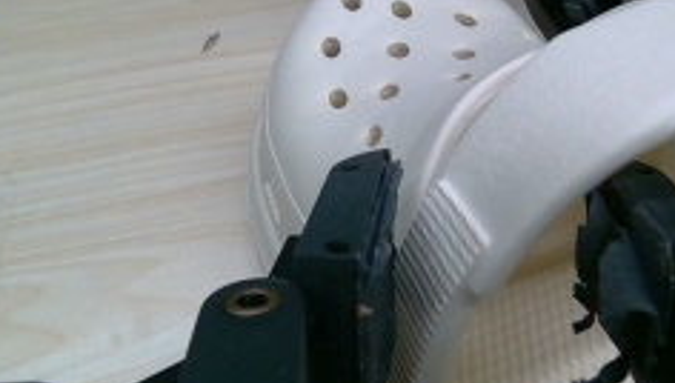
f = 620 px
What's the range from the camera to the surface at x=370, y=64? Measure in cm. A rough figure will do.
About 19 cm.
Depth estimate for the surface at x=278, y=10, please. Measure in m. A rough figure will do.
About 0.32 m from the camera.
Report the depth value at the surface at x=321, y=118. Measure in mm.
Close to 181 mm.
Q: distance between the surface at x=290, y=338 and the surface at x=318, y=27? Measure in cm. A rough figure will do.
About 15 cm, straight-line.
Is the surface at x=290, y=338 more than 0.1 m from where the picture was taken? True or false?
false
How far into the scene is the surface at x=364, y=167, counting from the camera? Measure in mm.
104 mm, roughly.
